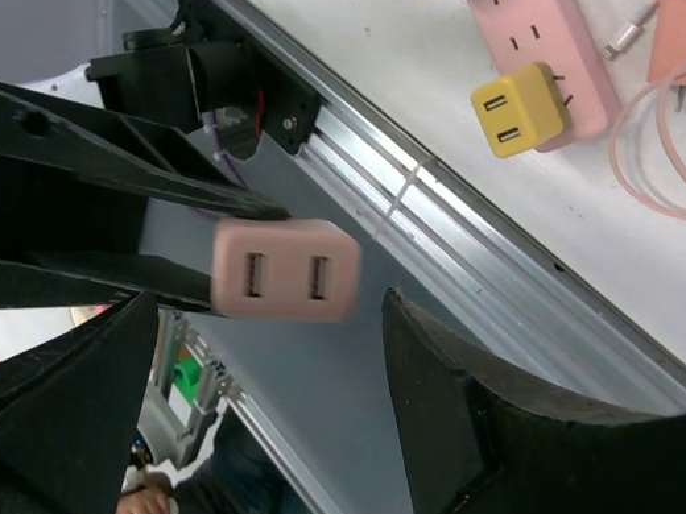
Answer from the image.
Q1. Do you disagree or agree: the gripper isn't to the right of the yellow plug at [520, 107] in the wrist camera image.
a: agree
b: disagree
A1. a

Q2. Splitting the photo into two halves along a vertical line through the gripper, is the pink power strip at [527, 11] found in the left or right part?
a: left
b: right
A2. b

